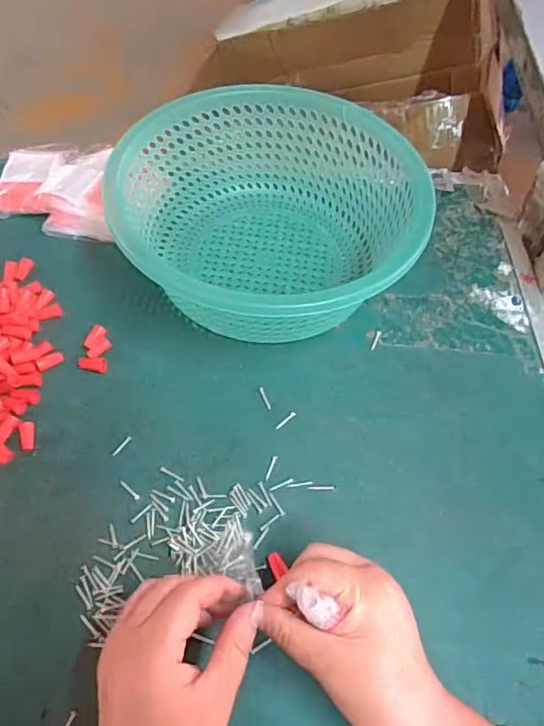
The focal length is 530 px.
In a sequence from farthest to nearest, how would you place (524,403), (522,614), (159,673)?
(524,403) > (522,614) > (159,673)

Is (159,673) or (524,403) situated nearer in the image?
(159,673)

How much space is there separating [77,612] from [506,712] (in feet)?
0.963

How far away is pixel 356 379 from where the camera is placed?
465 mm

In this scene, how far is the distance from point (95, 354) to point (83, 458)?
0.094 meters

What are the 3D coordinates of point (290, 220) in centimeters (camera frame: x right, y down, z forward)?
(2.0, -15.3, 56.6)

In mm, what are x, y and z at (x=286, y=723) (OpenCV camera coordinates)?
(9, 226, 331)

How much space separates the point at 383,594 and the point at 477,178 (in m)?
0.507

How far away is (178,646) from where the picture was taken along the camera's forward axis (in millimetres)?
274

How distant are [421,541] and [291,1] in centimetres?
127.7

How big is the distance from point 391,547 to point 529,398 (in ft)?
0.623

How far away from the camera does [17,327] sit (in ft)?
1.519

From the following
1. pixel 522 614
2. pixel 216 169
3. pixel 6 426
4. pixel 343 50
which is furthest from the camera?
pixel 343 50

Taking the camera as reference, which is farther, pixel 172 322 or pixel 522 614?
pixel 172 322

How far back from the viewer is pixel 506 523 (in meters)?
0.409

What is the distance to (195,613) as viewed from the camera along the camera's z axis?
0.936 ft

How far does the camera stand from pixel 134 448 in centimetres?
42.4

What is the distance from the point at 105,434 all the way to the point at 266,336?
0.164 metres

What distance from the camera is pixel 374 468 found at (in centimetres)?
42.5

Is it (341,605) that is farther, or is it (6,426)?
(6,426)

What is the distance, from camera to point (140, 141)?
0.477 meters

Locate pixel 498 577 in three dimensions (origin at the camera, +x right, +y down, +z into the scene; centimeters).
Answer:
(16.7, 15.8, 38.8)

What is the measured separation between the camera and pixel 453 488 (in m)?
0.419
